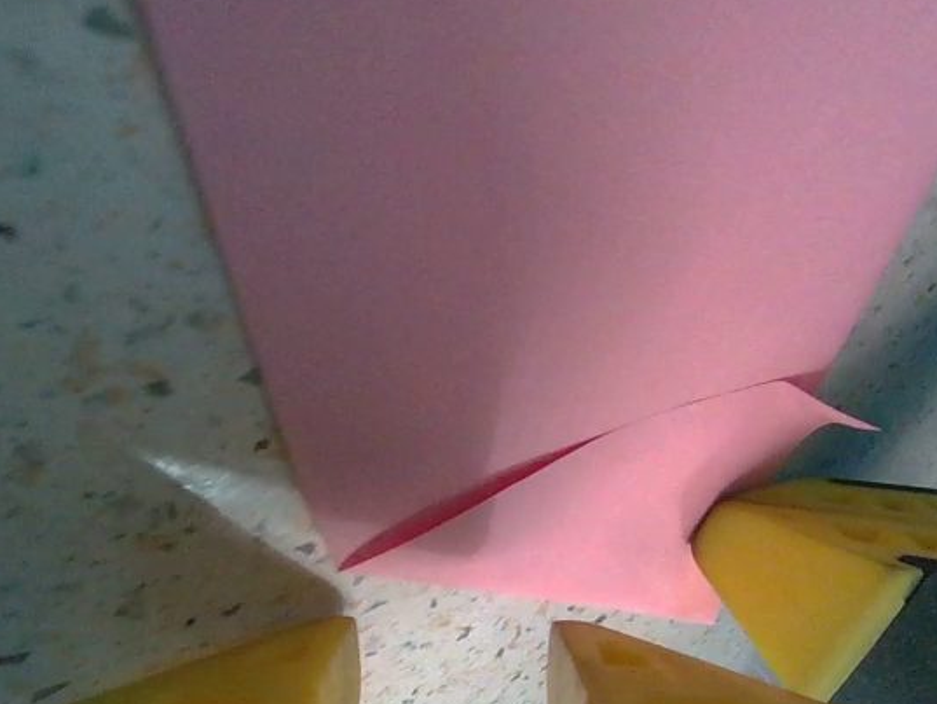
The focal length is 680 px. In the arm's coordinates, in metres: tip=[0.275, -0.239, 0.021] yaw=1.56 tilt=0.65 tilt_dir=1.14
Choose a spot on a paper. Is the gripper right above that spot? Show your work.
Paper: at (524, 222)
Where the gripper would land: (408, 598)
Gap right in the image ≈ 0.017 m
Gap up in the image ≈ 0.054 m
Image right, in the arm's axes = (cos(yaw), sin(yaw)) = (cos(1.56), sin(1.56)) = (0.011, 1.000)
Image up, in the arm's axes = (-sin(yaw), cos(yaw)) = (-1.000, 0.011)
Move = gap right × image right + gap up × image up = 0.017 × (0.011, 1.000) + 0.054 × (-1.000, 0.011) = (-0.054, 0.018) m
Goal = tip + move = (0.275, -0.239) + (-0.054, 0.018) = (0.221, -0.221) m
Distance to move = √((-0.054)² + 0.018²) = 0.057 m
Lined up (within 0.02 m)? 0.057 ≥ 0.02, so no
